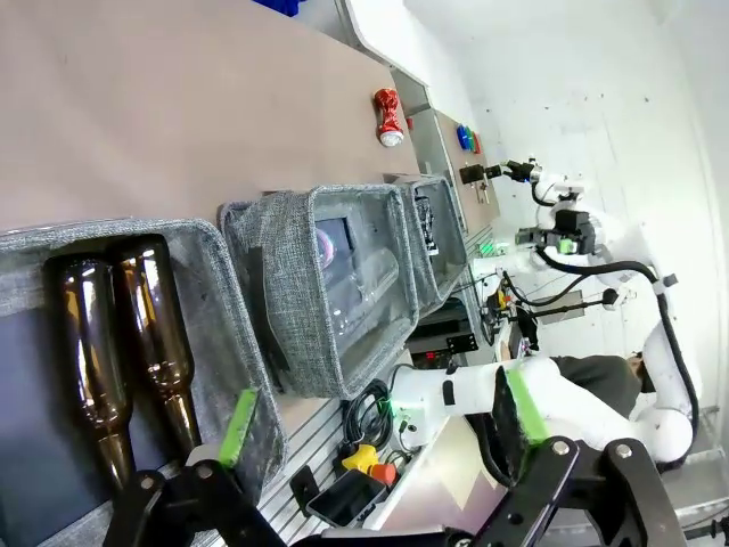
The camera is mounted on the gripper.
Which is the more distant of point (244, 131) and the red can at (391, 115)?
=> The red can at (391, 115).
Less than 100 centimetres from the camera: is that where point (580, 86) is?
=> Nope.
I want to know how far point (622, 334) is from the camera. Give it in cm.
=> 311.7 centimetres.
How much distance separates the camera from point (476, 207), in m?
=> 2.203 metres.
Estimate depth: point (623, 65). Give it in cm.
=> 261.5 centimetres.
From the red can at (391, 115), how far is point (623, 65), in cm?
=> 307.8 centimetres.
